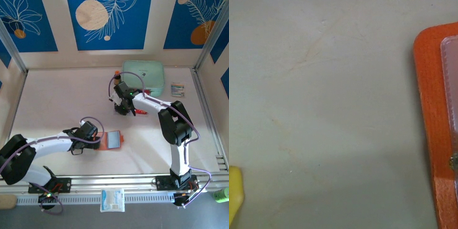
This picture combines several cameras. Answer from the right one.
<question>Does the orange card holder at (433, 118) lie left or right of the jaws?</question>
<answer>right</answer>
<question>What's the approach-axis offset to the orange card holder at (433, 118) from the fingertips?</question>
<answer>around 0.5 centimetres</answer>
